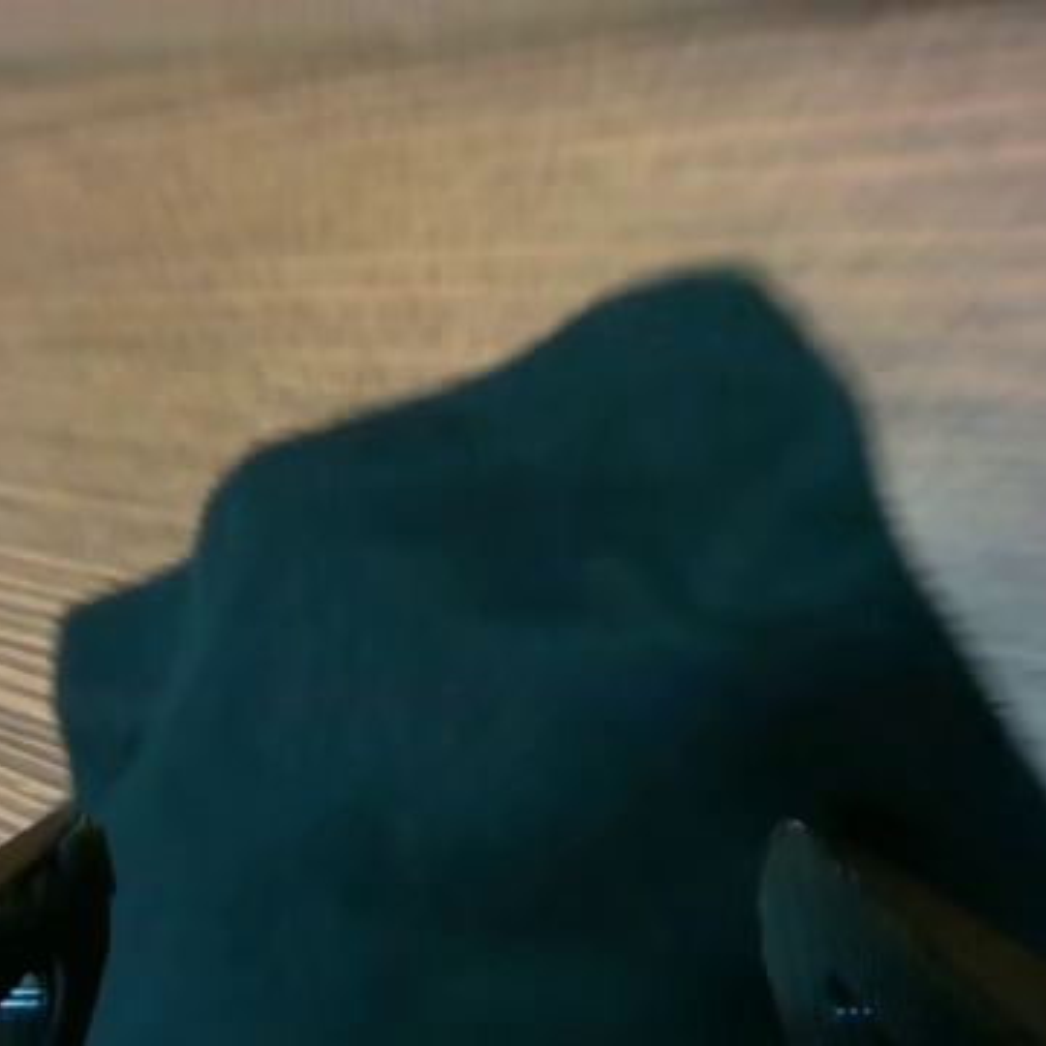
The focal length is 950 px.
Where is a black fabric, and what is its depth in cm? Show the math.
Location: (541, 643)
Edges: (58, 672), (956, 654)
Size in the image = √((956 - 58)² + (672 - 654)²) = 898 px
True size ≈ 15.9 cm
Depth = focal length × true size / size in the image = 950 × 15.9 / 898 = 16.8 cm
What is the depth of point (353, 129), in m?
0.209
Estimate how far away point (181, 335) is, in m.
0.207
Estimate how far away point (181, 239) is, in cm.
21.7
